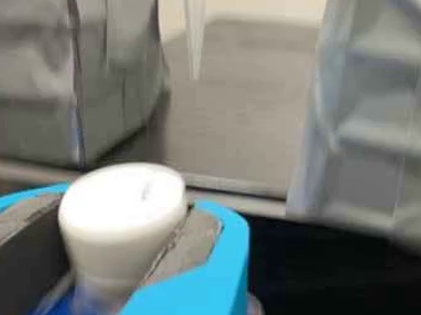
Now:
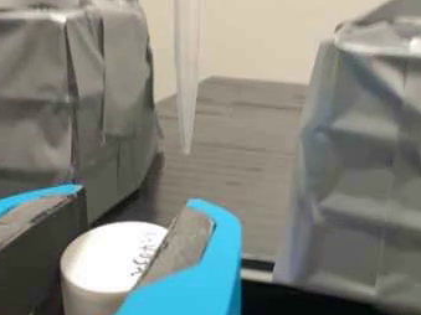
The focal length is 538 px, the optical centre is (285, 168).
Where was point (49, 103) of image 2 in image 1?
[48, 27]
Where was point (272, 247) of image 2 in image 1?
[285, 181]
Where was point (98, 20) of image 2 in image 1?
out of view
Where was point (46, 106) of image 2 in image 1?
[46, 30]
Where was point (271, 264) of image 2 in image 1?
[283, 198]
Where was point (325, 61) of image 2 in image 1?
out of view
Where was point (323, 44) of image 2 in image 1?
out of view
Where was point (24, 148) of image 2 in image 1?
[25, 75]
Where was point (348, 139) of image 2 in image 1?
[369, 61]
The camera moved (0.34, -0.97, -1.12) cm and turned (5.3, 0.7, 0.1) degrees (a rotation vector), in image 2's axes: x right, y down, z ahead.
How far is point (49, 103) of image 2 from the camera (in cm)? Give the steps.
Same point in image 1: (48, 27)
Lens distortion: too large to triangulate
Estimated depth ≈ 26.5 cm
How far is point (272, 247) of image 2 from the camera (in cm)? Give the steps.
Same point in image 1: (285, 181)
Lens distortion: small
Without the rotation = (285, 181) rotated by (-5.3, -0.7, -0.1) degrees = (278, 231)
Shift in y = 231 - 247 = -16 px
Pixels from centre = 231 - 168 = 63 px
Depth = (focal length · move down - pixels from centre · move ahead) / shift = (538 · (-0.97) - 63 · (-1.12)) / (-16) = (-521.86 - (-70.56)) / (-16) = -451.3 / (-16) = 28.2 cm
